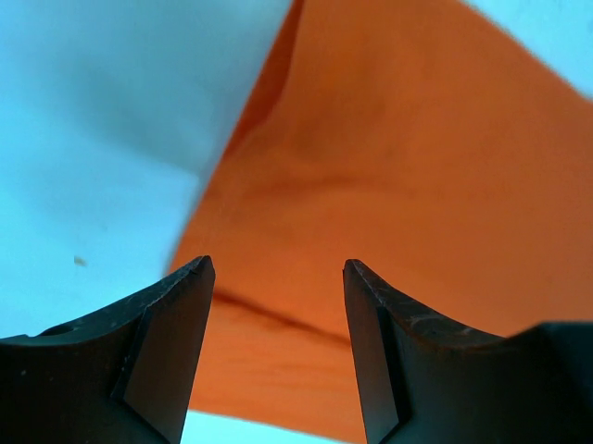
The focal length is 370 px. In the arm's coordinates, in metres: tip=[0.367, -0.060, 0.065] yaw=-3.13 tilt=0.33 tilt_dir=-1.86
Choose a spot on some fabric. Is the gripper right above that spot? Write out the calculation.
Fabric: at (404, 142)
Going straight down, the gripper lands at: (270, 205)
Error right in the image: about 0.065 m
Error up in the image: about 0.034 m
Image right, in the arm's axes = (cos(yaw), sin(yaw)) = (cos(-3.13), sin(-3.13)) = (-1.000, -0.012)
Image up, in the arm's axes = (-sin(yaw), cos(yaw)) = (0.012, -1.000)
Move = error right * image right + error up * image up = 0.065 * (-1.000, -0.012) + 0.034 * (0.012, -1.000) = (-0.065, -0.035) m
Target = tip + move = (0.367, -0.060) + (-0.065, -0.035) = (0.302, -0.095) m
Distance to move = sqrt((-0.065)^2 + (-0.035)^2) = 0.074 m
Lined up (within 0.02 m)? 0.074 >= 0.02, so no
